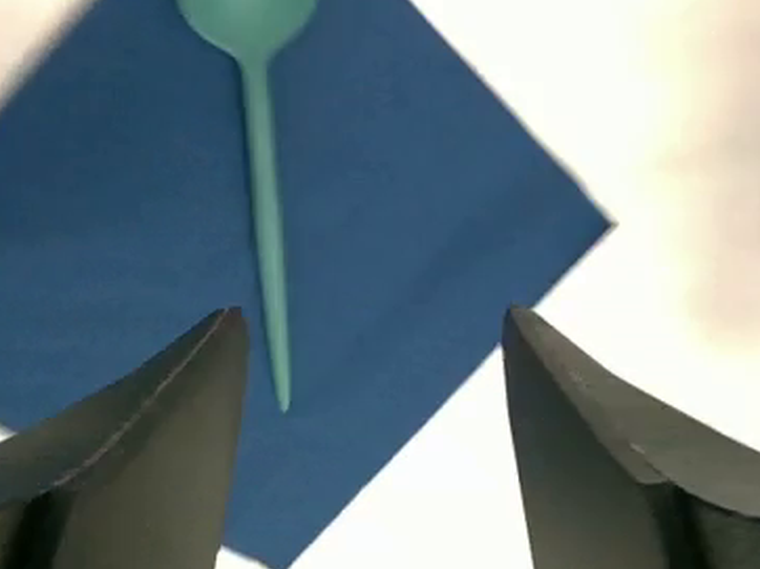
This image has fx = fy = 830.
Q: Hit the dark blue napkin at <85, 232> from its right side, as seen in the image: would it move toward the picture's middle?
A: no
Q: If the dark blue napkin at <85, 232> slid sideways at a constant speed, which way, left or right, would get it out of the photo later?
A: right
